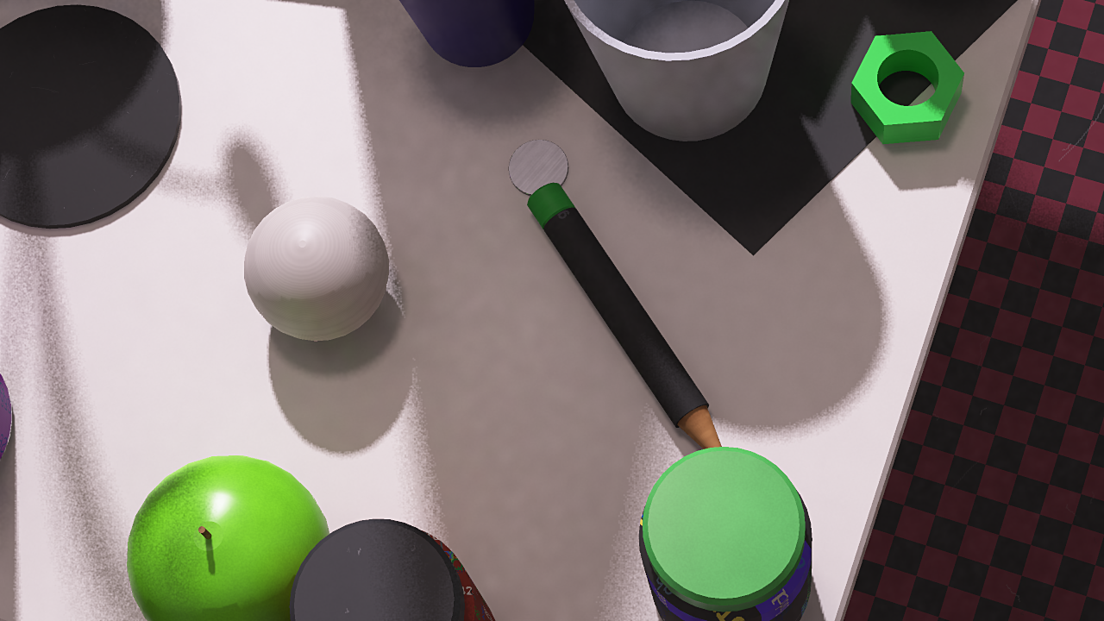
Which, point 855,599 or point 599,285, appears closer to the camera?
point 599,285

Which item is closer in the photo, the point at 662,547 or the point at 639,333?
the point at 662,547

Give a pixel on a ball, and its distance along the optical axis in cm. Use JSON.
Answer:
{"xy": [316, 268], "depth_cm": 92.1}

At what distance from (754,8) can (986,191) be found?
68.8 centimetres

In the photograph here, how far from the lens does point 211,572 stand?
87.3 centimetres

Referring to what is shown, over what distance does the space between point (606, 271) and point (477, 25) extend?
4.29 inches

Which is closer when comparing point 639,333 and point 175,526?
point 175,526

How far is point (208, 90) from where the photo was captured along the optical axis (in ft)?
3.31

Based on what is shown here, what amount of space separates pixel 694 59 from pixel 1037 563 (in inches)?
29.99

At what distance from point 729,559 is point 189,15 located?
0.36m

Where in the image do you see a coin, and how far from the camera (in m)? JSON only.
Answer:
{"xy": [537, 166], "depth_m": 0.982}

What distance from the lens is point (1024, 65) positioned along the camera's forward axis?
1650 mm

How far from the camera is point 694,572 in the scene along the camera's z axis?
82.8cm

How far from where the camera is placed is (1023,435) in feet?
5.15

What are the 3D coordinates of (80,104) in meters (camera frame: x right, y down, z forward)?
(-0.196, -0.086, 1.009)

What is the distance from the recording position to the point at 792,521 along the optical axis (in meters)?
0.83

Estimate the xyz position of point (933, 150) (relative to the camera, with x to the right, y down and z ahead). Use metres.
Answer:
(0.153, -0.064, 0.970)

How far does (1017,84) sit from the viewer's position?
1646 millimetres

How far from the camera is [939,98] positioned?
95.4cm
